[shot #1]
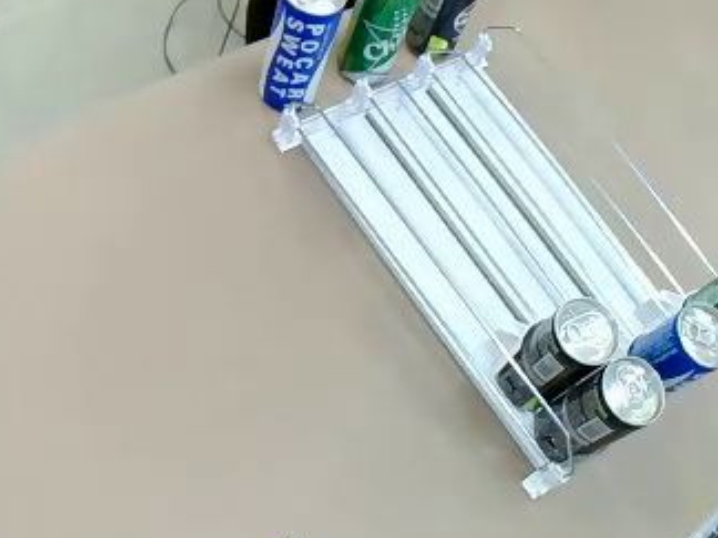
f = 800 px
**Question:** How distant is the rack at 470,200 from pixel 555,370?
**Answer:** The 3D distance between pixel 555,370 and the rack at 470,200 comes to 21.2 cm.

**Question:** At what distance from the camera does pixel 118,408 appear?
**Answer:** The estimated depth of pixel 118,408 from the camera is 56.4 cm.

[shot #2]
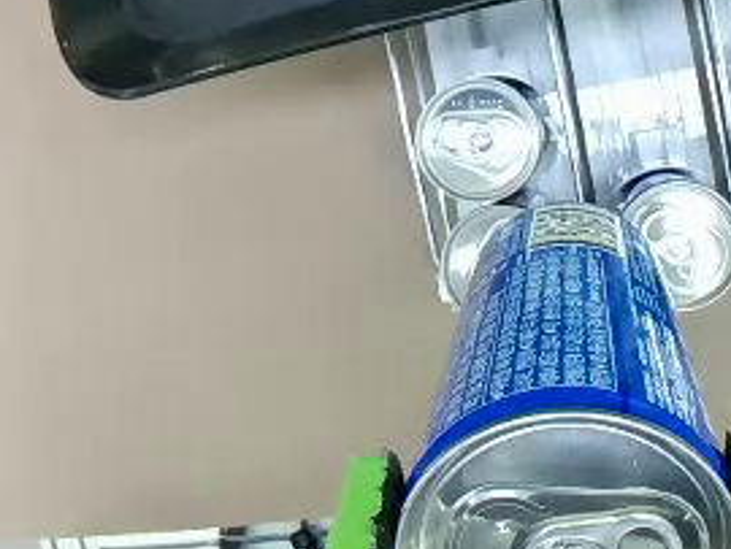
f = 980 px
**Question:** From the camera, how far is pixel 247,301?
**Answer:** Seen from the camera, pixel 247,301 lies at a depth of 56.7 cm.

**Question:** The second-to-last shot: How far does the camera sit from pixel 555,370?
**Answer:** Along the camera's viewing axis, pixel 555,370 is 55.2 cm out.

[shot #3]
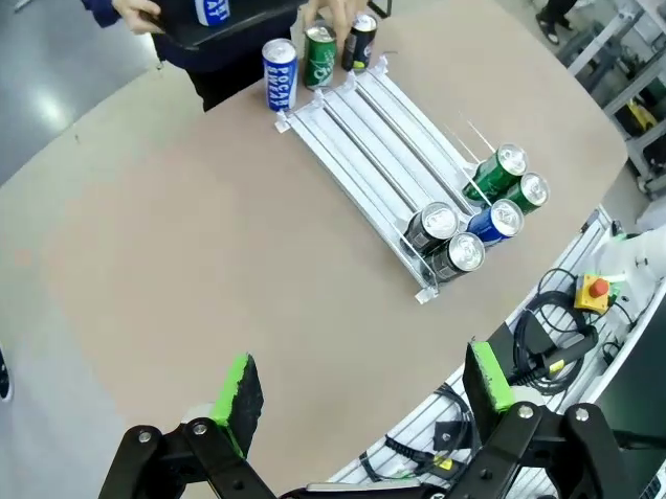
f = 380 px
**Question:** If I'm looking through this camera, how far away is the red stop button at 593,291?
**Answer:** The scene depth at the red stop button at 593,291 is 68.7 cm.

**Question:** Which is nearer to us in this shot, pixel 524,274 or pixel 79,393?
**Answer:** Comparing pixel 524,274 and pixel 79,393, the smaller distance from the camera belongs to pixel 524,274.

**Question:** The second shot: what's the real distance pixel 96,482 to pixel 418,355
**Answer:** A string stretched from pixel 96,482 to pixel 418,355 would measure 23.3 cm.

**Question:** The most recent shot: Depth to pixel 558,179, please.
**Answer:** The z-distance from the camera to pixel 558,179 is 66.3 cm.

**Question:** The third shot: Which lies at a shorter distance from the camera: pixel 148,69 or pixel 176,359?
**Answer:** The nearer to the camera, of pixel 148,69 and pixel 176,359, is pixel 176,359.

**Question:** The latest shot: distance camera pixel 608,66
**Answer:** The depth of pixel 608,66 is 162.4 cm.

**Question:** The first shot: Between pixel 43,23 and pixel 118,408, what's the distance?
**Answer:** distance from pixel 43,23 to pixel 118,408 is roughly 150.4 cm

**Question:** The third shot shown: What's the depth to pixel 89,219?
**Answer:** As far as I can tell, pixel 89,219 is 54.4 cm from the camera.

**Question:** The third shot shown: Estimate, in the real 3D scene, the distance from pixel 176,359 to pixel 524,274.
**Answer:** The estimated distance from pixel 524,274 to pixel 176,359 is 58.6 cm.

